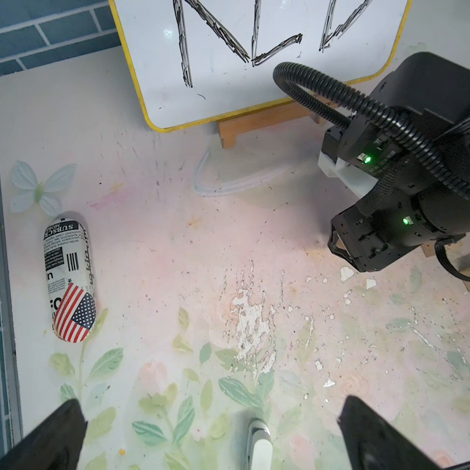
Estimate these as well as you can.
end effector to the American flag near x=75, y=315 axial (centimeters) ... 21.0
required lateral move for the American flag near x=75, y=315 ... left
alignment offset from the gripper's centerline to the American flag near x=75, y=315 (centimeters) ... left 17.8; down 13.8
